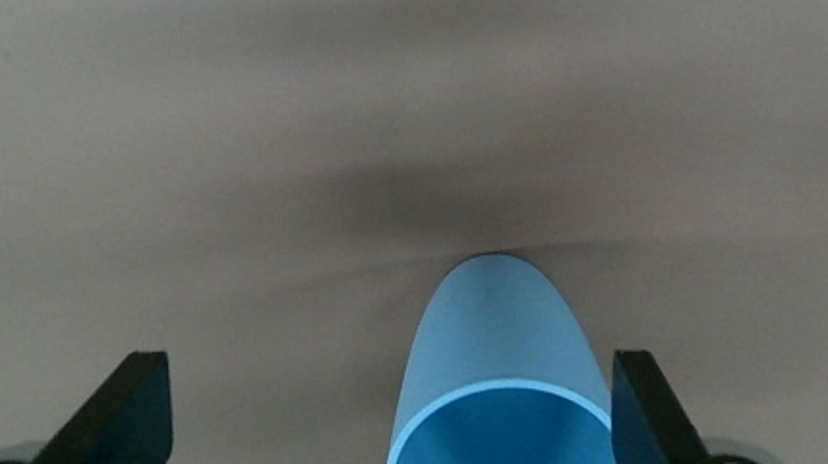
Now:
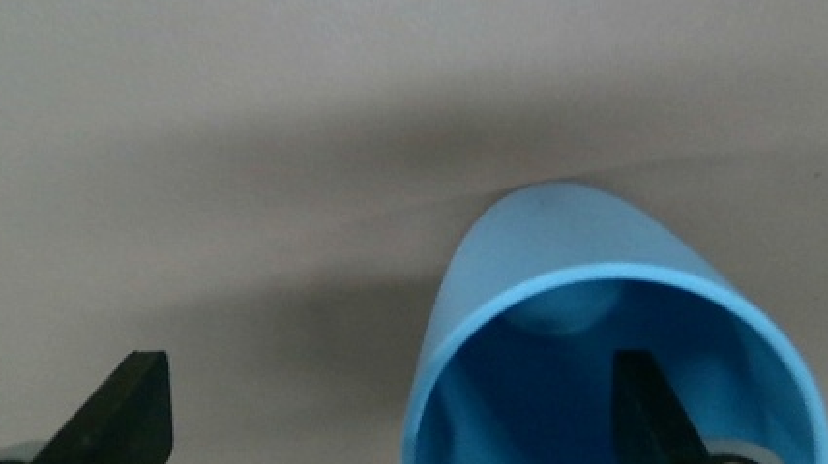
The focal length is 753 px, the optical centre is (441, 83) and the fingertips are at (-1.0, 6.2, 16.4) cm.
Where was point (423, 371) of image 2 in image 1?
[400, 420]
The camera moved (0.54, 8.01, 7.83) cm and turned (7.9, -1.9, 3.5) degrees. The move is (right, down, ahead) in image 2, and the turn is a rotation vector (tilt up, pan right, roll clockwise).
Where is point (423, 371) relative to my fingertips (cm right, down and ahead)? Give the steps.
In image 1: (400, 420)
Lens distortion: small
Without the rotation = (400, 420) rotated by (-7.9, 1.9, -3.5) degrees = (448, 555)
Shift in y = 555 - 371 = 184 px
Pixels from centre = 555 - 83 = 472 px
Depth = (focal length * move down - pixels from centre * move ahead) / shift = (753 * 8.01 - 472 * 7.83) / 184 = (6031.53 - 3695.76) / 184 = 2335.77 / 184 = 12.7 cm
Right of the camera = (x - centre x) * depth / focal length = (423 - 441) * 12.7 / 753 = -0.3 cm
Down from the camera = (y - centre y) * depth / focal length = (371 - 83) * 12.7 / 753 = 4.9 cm
Offset = (right, down, depth) - fingertips = (-0.3, 4.9, 12.7) - (-1.0, 6.2, 16.4) = (0.7, -1.3, -3.7) cm
Between the fingers? maybe
